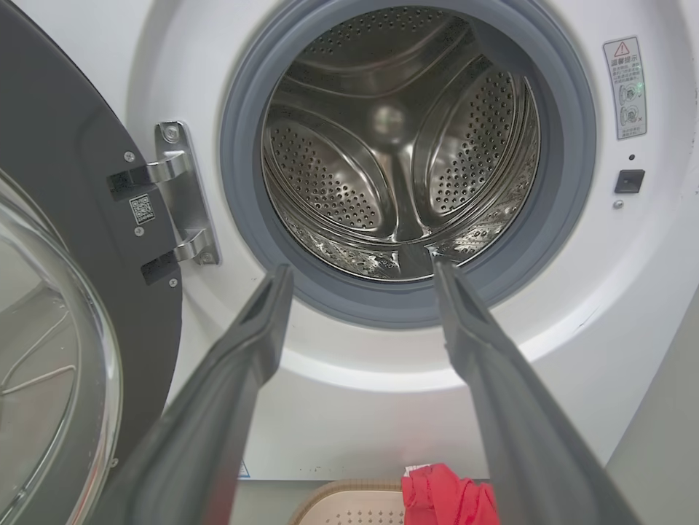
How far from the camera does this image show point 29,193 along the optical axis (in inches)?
8.71

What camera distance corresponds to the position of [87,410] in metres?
0.233

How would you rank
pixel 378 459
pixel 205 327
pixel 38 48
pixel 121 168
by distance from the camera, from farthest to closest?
pixel 378 459 → pixel 205 327 → pixel 121 168 → pixel 38 48

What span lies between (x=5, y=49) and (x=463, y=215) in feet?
2.222

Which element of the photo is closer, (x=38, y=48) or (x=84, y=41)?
(x=38, y=48)

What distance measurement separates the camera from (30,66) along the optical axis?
20.9 centimetres

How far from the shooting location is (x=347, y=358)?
0.443 metres

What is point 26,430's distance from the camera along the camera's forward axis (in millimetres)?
256

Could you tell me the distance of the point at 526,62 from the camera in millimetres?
299

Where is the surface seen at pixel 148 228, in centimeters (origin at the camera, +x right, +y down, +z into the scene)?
(-16.1, -2.7, 29.8)

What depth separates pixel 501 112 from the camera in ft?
2.088

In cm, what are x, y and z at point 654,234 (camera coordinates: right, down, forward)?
(28.9, -2.6, 31.9)

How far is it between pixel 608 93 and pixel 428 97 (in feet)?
1.287

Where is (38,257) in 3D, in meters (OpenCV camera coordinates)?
(-0.149, -0.002, 0.177)

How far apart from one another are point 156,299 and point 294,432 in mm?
284

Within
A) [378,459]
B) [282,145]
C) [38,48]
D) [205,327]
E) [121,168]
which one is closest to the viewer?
[38,48]

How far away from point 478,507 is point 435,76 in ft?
2.078

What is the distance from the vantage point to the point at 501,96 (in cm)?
62.4

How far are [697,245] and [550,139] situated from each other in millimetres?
175

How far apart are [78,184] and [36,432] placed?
0.177 meters

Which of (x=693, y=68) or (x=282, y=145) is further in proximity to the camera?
(x=282, y=145)

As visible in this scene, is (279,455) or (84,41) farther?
(279,455)

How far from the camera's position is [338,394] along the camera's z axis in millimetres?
448
